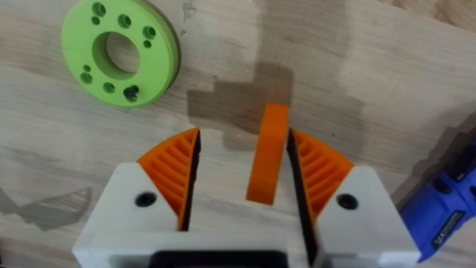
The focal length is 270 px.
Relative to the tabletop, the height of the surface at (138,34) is 0.022m.
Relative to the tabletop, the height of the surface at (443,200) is 0.036m.
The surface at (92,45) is 0.022m above the tabletop.
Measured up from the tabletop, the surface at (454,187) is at 0.034m.
